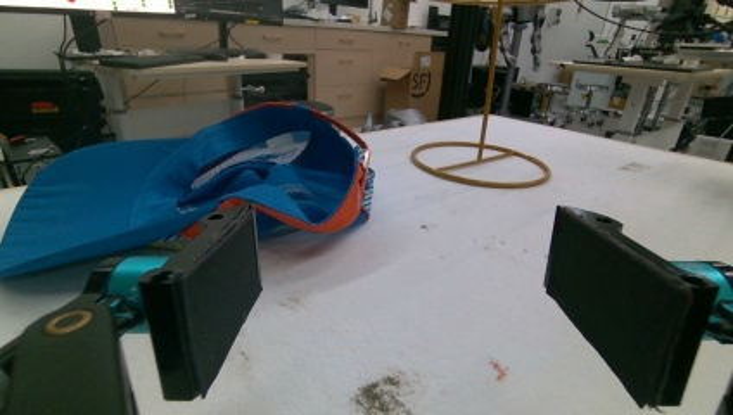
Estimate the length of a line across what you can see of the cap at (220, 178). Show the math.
True size: about 24.3 cm
Edge pixels: (18, 206), (368, 158)
Apparent size = sqrt((368 - 18)^2 + (206 - 158)^2) = 353 px
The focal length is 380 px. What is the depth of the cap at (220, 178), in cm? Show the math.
Depth = focal length * true size / apparent size = 380 * 24.3 / 353 = 26.2 cm
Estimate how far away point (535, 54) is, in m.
3.42
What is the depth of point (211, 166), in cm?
30.4
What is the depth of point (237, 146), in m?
0.32
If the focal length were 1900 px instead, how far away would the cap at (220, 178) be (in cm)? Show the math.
Depth = focal length * true size / apparent size = 1900 * 24.3 / 353 = 130.8 cm
